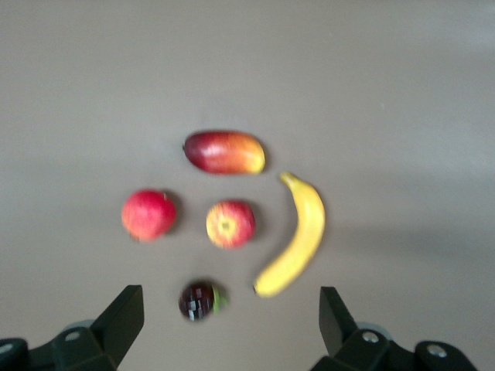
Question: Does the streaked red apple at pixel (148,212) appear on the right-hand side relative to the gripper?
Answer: No

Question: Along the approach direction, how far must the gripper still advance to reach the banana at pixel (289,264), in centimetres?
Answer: 26.7 centimetres

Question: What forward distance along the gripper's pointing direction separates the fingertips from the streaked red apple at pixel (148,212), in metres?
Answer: 0.274 metres

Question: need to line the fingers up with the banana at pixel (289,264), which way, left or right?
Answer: Right

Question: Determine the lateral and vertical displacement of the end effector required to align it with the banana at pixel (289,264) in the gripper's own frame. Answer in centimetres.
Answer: 6.8 centimetres right, 7.2 centimetres down

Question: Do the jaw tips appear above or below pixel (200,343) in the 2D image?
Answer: Above

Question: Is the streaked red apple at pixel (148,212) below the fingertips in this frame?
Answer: No

